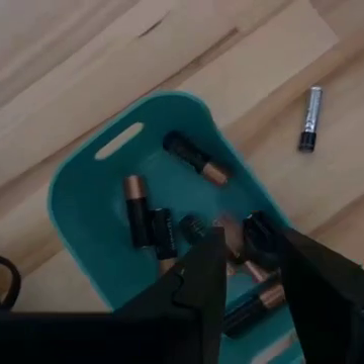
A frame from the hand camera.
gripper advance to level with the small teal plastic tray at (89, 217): 3.3 in
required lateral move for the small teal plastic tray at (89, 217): Left
